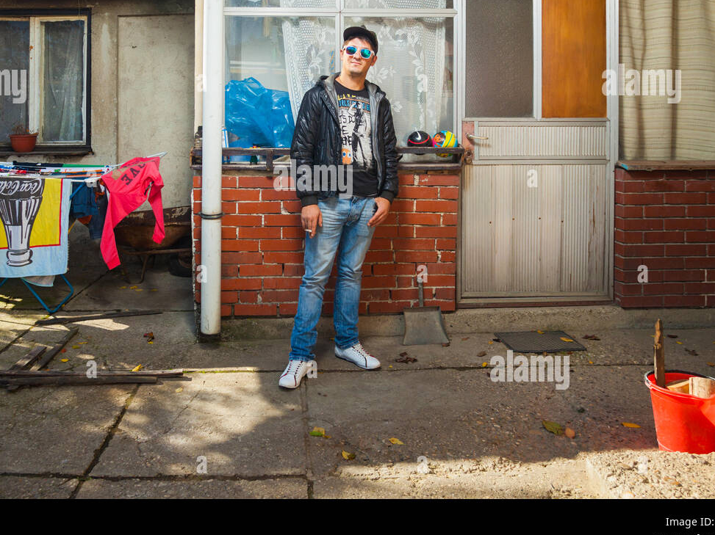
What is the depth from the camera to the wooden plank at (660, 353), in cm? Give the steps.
Edge pixels: (658, 319), (660, 387)
True size across the line of sight ≈ 32.5 cm
Size in the image = √((660 − 658)² + (387 − 319)²) = 68 px
Focal length ≈ 580 px
Depth = focal length × true size / size in the image = 580 × 32.5 / 68 = 277.2 cm
